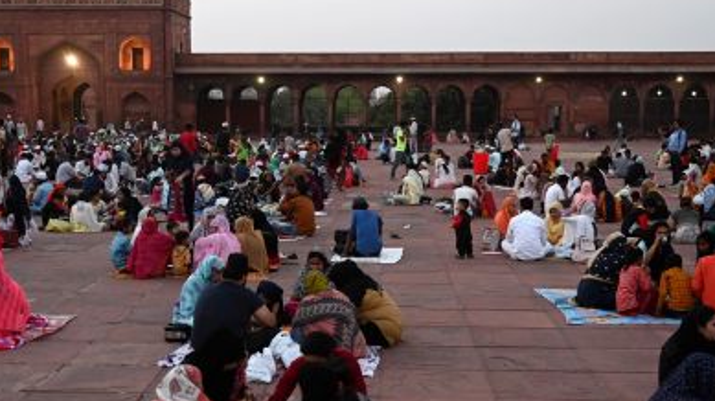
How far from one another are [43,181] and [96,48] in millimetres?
22584

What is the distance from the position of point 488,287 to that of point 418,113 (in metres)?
36.8

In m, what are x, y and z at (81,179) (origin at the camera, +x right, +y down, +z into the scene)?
(-4.48, -0.34, 17.24)

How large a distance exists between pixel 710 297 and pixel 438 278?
9.85 ft

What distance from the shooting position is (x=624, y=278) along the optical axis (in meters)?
8.39

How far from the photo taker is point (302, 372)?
4512mm

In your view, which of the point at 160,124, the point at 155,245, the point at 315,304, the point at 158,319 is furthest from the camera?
the point at 160,124

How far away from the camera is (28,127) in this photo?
37.5 meters

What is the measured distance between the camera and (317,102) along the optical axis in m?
56.5

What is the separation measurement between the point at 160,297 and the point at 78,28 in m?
30.5

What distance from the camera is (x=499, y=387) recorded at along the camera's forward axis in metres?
6.42

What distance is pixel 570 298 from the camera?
30.0ft

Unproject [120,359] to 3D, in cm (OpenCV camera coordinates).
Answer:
(-159, 107, 707)

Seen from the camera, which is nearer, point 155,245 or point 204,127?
point 155,245

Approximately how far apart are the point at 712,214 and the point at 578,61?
2389 cm

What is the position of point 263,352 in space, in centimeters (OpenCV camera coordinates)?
(-59, 96, 668)

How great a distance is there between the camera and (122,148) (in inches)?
917

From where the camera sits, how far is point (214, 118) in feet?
129

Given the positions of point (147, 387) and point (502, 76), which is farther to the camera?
point (502, 76)

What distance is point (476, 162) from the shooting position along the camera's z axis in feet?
70.2

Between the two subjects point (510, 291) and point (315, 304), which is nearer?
point (315, 304)

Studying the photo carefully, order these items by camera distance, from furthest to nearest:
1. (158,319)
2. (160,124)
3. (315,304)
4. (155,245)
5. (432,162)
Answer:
(160,124) > (432,162) > (155,245) > (158,319) > (315,304)

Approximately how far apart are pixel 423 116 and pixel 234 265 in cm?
3839
